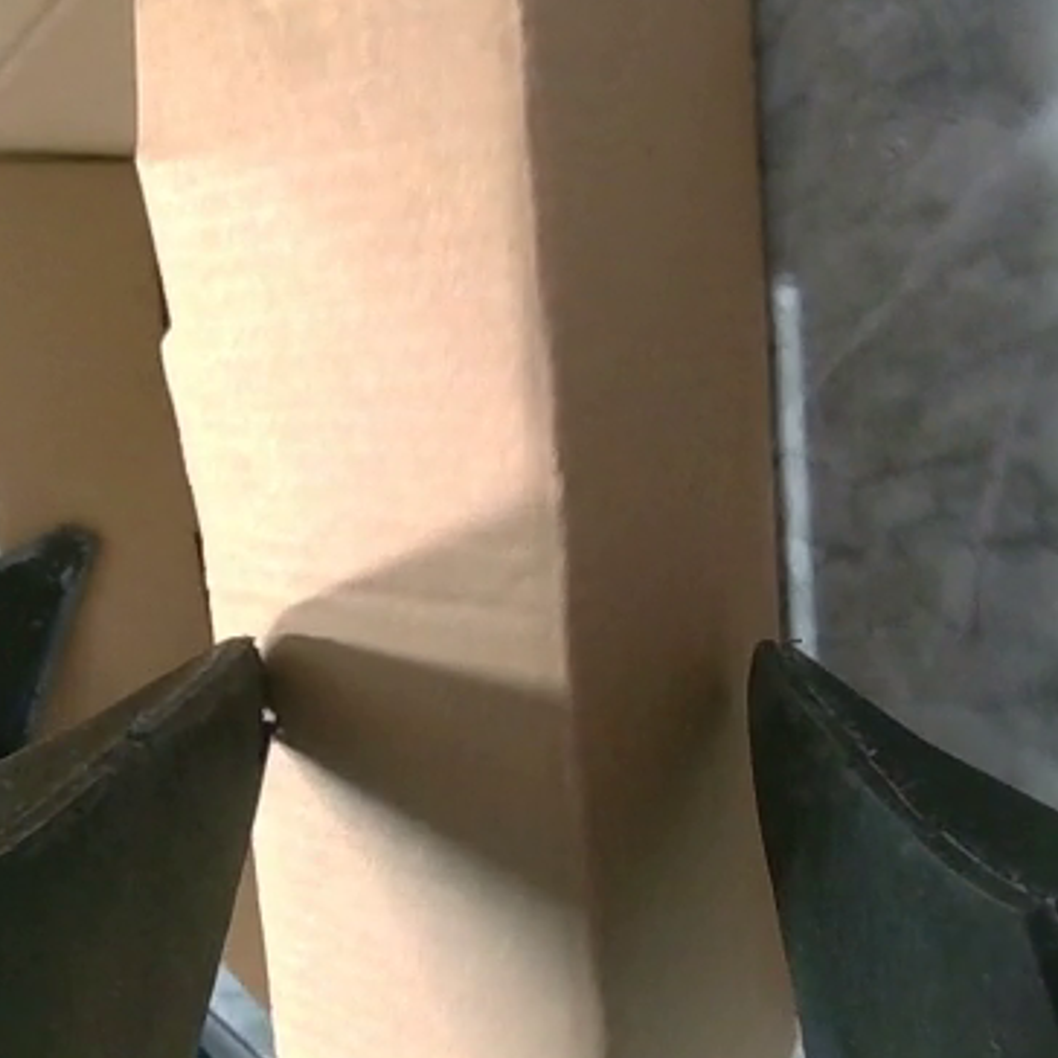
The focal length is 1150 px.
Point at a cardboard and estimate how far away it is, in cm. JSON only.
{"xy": [449, 152], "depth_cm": 11.7}
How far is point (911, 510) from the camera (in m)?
0.16
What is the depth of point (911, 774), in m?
0.10
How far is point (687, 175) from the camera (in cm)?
14.2
